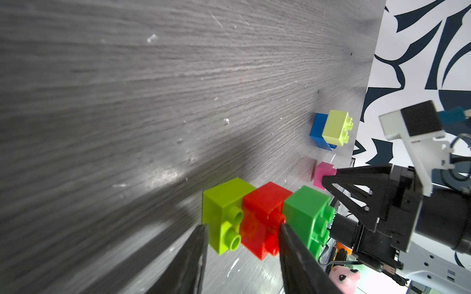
In the photo, the blue brick near [321, 117] is found to the right of the gripper.
In the photo, the green brick near [308, 211] is found to the right of the gripper.
In the photo, the yellow-green brick near [339, 124] is found to the right of the gripper.
Along the gripper's pointing direction, the yellow-green brick near [339, 124] lies ahead of the fingertips by 12cm.
Measured along the approach axis, the fingertips are short of the blue brick near [321, 117] by 14cm.
